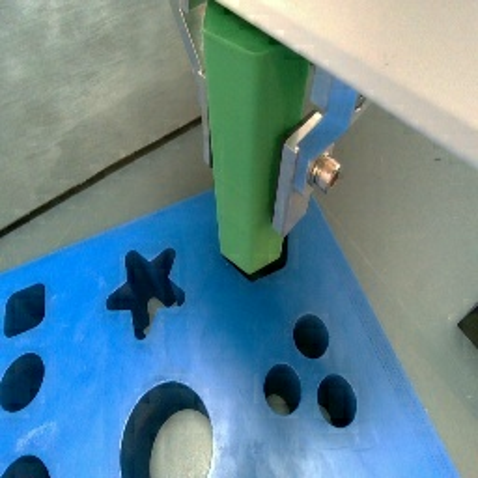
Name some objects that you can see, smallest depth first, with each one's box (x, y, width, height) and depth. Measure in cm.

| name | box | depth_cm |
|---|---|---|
| blue shape sorter board | [0, 192, 457, 286] | 14.9 |
| black object | [0, 353, 45, 60] | 16.1 |
| black object | [4, 284, 41, 54] | 18.0 |

